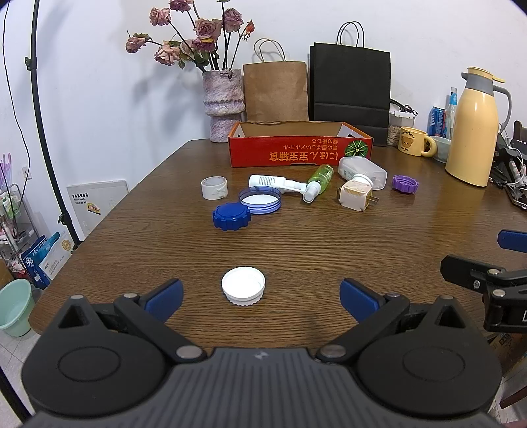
- Flicking between left and right images of a stereo camera here, which would appear to jump less: the yellow bear mug or the small white cap at 313,188? Format: JSON
- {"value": "the yellow bear mug"}
- For the small white cap at 313,188 to have a smaller x coordinate than the yellow bear mug, which way must the x-axis increase across the image: left or right? Format: JSON
- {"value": "right"}
- Assuming identical actual sizes, which would cover more pixels: the yellow bear mug or the small white cap at 313,188? Format: JSON
- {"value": "the small white cap"}
- Turning the image 90 degrees counterclockwise, in which half would the yellow bear mug land, top or bottom? Format: JSON
- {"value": "top"}
